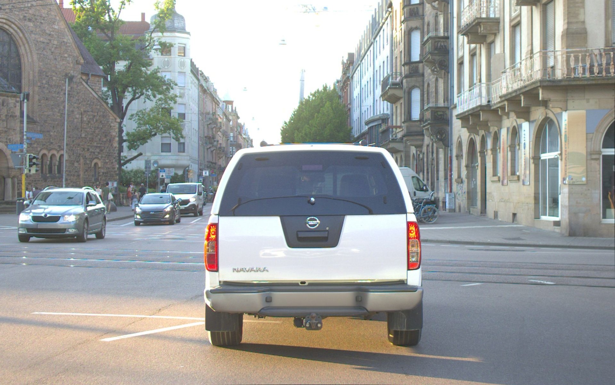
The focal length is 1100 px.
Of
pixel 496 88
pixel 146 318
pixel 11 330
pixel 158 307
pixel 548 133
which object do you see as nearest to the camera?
pixel 11 330

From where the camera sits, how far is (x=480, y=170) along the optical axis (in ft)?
169

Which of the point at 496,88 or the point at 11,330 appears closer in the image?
the point at 11,330

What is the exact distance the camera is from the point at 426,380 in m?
8.36

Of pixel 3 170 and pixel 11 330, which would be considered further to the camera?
pixel 3 170

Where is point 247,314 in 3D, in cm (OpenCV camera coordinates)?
(-44, 95, 828)

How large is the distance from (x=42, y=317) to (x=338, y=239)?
531cm

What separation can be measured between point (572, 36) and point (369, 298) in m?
27.5

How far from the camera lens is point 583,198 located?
109 ft

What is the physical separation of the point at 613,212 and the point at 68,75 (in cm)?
5286

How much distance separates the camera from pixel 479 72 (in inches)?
2023

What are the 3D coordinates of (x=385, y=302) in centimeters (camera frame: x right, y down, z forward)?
(61, 86, 833)

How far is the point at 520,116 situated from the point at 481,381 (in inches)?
1354

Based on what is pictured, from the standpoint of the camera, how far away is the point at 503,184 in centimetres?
4503

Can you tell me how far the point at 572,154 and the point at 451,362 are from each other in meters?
25.6

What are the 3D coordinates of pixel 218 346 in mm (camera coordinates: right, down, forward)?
(-710, 1283, 8998)

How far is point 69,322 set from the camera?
12.0 meters

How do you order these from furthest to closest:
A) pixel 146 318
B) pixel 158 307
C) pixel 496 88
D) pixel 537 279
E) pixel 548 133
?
pixel 496 88, pixel 548 133, pixel 537 279, pixel 158 307, pixel 146 318

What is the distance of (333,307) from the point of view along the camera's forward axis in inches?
329

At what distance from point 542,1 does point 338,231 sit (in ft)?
99.2

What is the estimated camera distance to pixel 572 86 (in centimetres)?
3275

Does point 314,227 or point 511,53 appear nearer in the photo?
point 314,227

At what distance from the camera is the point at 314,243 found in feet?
27.4
